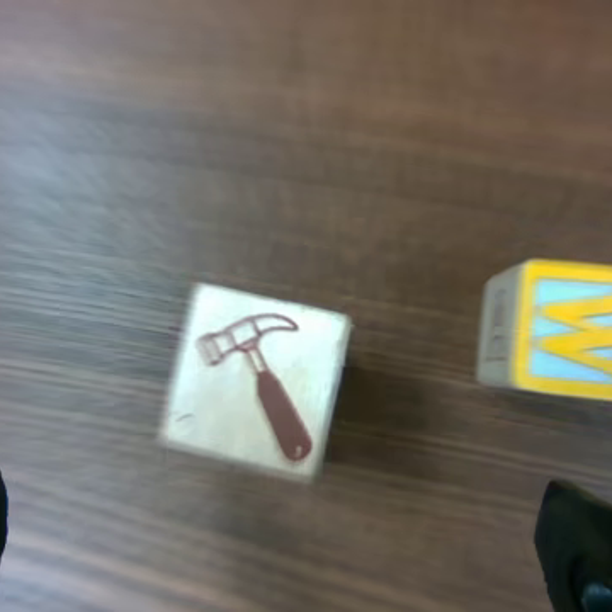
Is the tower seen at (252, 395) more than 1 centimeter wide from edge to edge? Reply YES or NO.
YES

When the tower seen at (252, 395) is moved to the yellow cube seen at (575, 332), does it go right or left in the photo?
right

